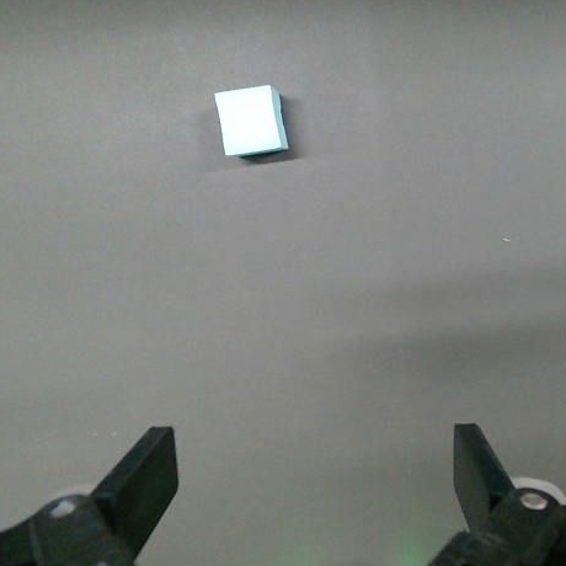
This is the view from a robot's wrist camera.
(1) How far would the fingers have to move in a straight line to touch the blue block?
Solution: 39.9 cm
